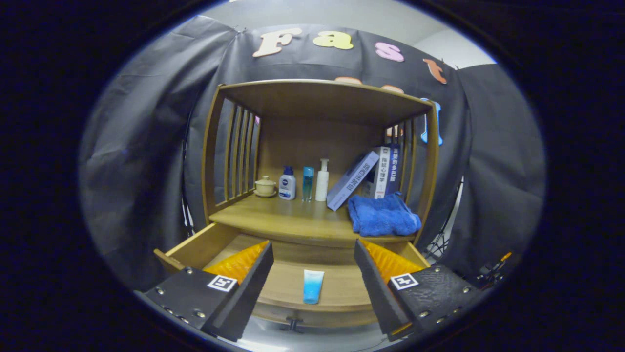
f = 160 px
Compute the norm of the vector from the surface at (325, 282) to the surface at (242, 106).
62.3 cm
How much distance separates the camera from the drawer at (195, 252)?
25.0 cm
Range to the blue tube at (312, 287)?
27.0 cm
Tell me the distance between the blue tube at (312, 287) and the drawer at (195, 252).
27.9 cm
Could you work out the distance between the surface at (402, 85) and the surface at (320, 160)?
70.4 cm
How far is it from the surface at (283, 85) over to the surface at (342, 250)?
55.7 cm
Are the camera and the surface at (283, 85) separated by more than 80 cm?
No
